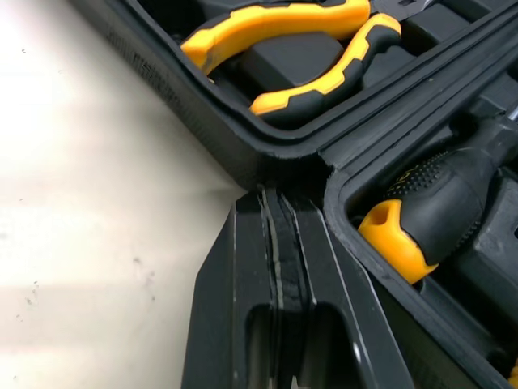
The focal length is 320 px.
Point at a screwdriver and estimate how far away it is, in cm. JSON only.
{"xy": [430, 211], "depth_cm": 8.8}
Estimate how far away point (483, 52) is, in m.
0.136
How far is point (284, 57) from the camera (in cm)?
11.3
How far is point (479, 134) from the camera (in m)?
0.116
